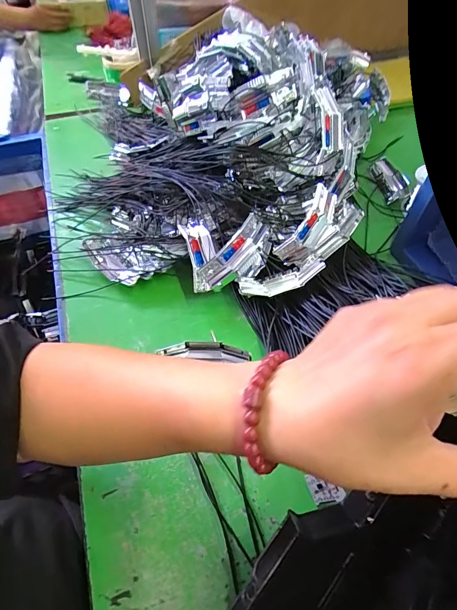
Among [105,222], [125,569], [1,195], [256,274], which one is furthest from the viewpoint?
[1,195]

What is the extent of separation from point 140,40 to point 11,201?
0.467m

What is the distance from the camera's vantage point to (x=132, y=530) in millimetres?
292

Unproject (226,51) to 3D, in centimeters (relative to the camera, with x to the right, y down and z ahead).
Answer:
(-0.2, -29.9, 41.0)

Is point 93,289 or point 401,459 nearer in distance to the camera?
point 401,459

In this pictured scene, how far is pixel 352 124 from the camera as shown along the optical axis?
56.9 centimetres

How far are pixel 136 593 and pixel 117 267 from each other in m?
0.337

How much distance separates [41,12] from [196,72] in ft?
3.340

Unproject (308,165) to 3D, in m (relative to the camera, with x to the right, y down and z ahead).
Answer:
(0.095, -0.166, 0.413)

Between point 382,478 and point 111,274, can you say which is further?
point 111,274

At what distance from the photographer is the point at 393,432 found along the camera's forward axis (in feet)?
0.472

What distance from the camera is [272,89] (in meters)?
0.417

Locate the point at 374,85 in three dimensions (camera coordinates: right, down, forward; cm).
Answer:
(22.9, -34.4, 54.6)

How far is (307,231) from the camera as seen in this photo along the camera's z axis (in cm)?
40.0

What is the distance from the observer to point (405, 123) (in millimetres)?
681

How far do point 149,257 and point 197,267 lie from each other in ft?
0.239

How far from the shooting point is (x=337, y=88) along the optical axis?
570mm

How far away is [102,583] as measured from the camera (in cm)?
27.0

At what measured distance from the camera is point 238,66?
417mm

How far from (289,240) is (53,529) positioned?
375 mm

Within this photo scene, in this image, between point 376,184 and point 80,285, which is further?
point 376,184

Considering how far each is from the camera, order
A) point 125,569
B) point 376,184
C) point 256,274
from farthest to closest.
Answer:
point 376,184 → point 256,274 → point 125,569

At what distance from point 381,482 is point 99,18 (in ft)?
5.820
